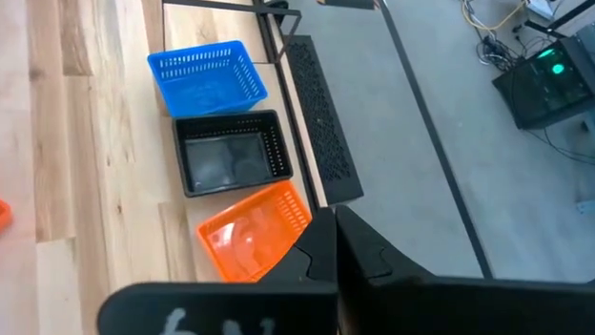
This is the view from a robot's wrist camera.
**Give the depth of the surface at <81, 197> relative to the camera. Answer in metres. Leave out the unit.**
0.45

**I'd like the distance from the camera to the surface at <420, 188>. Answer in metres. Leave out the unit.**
1.80

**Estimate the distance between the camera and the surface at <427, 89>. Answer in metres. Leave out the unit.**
2.13

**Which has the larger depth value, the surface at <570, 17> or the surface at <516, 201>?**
surface at <570, 17>

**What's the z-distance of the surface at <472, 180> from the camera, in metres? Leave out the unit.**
1.99

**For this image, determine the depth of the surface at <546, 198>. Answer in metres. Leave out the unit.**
2.20

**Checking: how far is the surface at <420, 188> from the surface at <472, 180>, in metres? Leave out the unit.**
0.45

